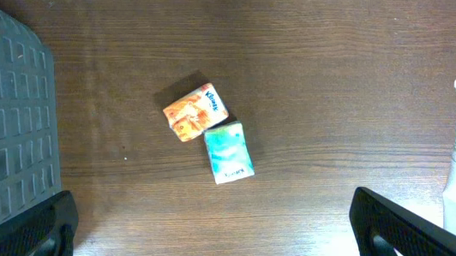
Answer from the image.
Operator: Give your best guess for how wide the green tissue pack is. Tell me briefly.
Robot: Close to 5.2 centimetres.
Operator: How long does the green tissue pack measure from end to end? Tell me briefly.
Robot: around 7.6 centimetres
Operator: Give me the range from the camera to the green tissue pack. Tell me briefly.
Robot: Estimated at 37.1 centimetres.
